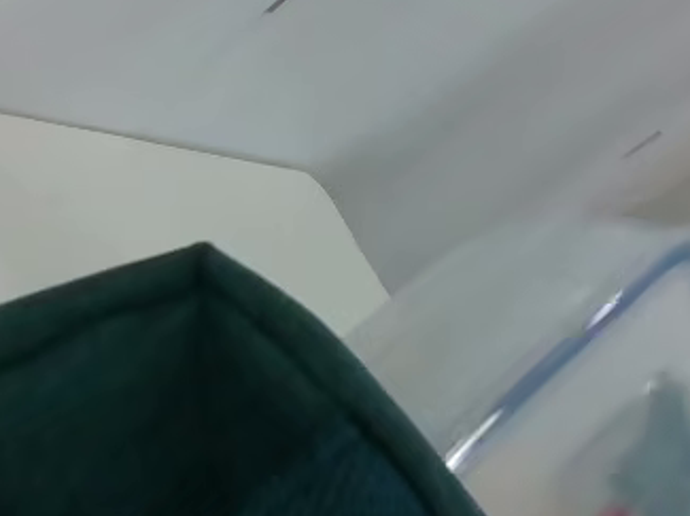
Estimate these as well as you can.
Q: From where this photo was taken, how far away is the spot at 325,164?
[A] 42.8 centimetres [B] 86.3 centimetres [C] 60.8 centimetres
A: [B] 86.3 centimetres
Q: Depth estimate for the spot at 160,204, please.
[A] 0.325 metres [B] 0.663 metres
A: [B] 0.663 metres
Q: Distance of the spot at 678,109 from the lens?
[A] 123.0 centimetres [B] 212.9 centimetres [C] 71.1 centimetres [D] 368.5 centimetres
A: [A] 123.0 centimetres
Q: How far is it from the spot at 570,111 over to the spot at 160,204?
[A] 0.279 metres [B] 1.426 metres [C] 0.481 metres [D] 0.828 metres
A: [C] 0.481 metres
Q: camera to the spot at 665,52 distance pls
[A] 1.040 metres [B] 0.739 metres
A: [A] 1.040 metres
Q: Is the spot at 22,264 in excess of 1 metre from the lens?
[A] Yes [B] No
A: [B] No
